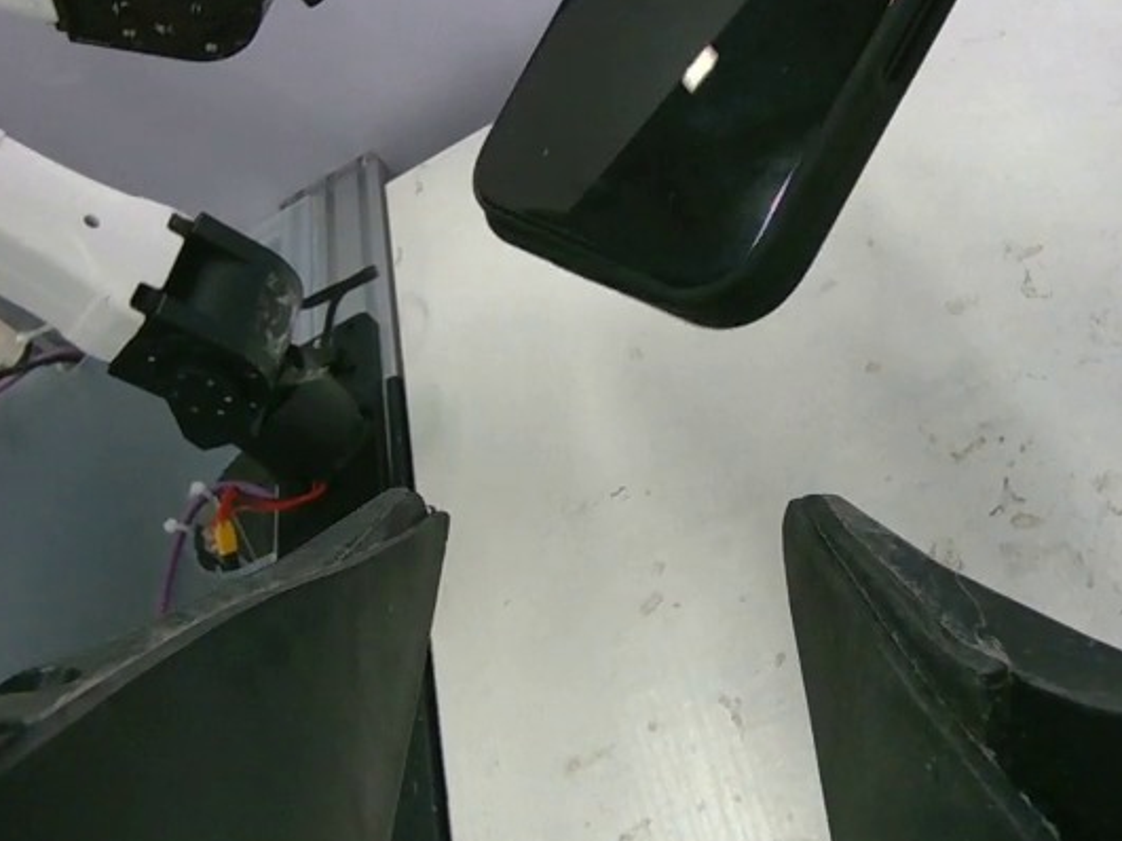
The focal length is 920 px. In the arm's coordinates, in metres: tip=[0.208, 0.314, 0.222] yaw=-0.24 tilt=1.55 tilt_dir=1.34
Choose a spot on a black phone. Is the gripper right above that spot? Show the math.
Black phone: at (755, 7)
Spot straight below the gripper: (888, 827)
Offset right in the image: about 0.044 m (as if seen from straight overhead; perspective puts the point's pixel left of the landing spot)
Offset up in the image: about 0.057 m
Image right, in the arm's axes = (cos(yaw), sin(yaw)) = (cos(-0.24), sin(-0.24)) = (0.971, -0.238)
Image up, in the arm's axes = (-sin(yaw), cos(yaw)) = (0.238, 0.971)
Move = offset right * image right + offset up * image up = 0.044 * (0.971, -0.238) + 0.057 * (0.238, 0.971) = (0.056, 0.045) m
Target = tip + move = (0.208, 0.314) + (0.056, 0.045) = (0.264, 0.359) m
Length of the move = sqrt(0.056^2 + 0.045^2) = 0.072 m
Lined up (within 0.02 m)? 0.072 >= 0.02, so no
